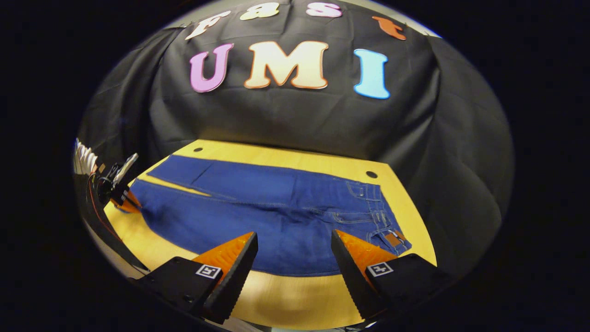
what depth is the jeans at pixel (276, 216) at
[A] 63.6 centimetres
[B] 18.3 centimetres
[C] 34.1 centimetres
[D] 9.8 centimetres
[C]
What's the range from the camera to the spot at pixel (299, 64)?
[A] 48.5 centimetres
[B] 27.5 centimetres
[A]
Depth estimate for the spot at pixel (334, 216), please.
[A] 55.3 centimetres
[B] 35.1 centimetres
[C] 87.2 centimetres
[B]
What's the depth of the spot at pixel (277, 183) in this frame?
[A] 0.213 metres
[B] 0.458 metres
[B]
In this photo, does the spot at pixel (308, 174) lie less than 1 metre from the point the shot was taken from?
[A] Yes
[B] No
[A]
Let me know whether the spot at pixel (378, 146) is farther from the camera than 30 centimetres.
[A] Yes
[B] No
[A]
